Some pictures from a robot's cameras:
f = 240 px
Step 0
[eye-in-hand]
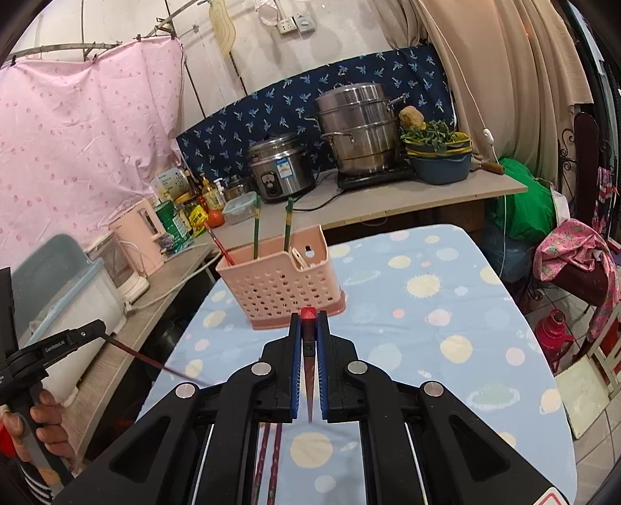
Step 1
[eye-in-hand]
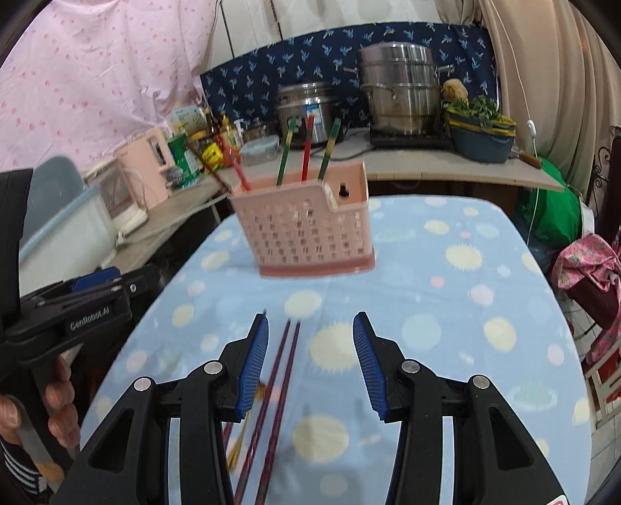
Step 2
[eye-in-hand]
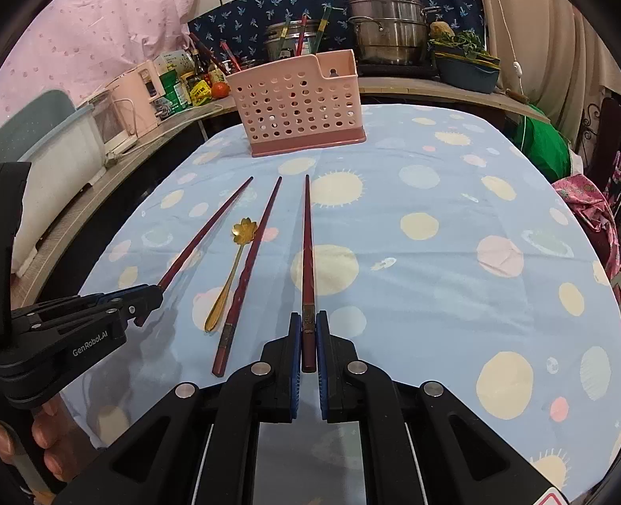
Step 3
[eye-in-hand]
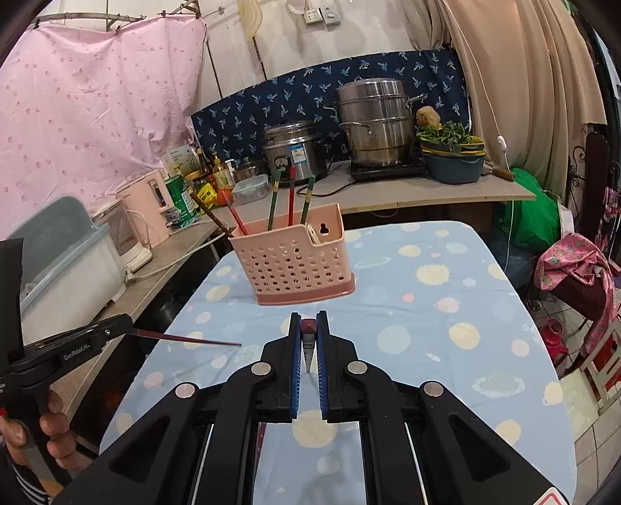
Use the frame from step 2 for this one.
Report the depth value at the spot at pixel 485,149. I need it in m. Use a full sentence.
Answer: The z-distance from the camera to the spot at pixel 485,149 is 0.284 meters.
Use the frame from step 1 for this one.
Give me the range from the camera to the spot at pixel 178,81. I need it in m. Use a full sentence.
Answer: In camera coordinates, the spot at pixel 178,81 has a depth of 0.836 meters.
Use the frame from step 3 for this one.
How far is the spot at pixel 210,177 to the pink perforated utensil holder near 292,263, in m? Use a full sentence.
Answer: The spot at pixel 210,177 and the pink perforated utensil holder near 292,263 are 0.914 meters apart.
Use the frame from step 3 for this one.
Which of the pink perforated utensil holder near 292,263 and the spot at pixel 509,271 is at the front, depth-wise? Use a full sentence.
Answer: In the comparison between the pink perforated utensil holder near 292,263 and the spot at pixel 509,271, the closer to the camera is the pink perforated utensil holder near 292,263.
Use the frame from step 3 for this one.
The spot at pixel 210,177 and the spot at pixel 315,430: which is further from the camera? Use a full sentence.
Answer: Out of the spot at pixel 210,177 and the spot at pixel 315,430, the one further from the camera is the spot at pixel 210,177.
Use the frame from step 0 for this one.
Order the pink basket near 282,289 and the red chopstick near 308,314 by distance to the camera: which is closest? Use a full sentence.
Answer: The nearer to the camera, of the pink basket near 282,289 and the red chopstick near 308,314, is the red chopstick.
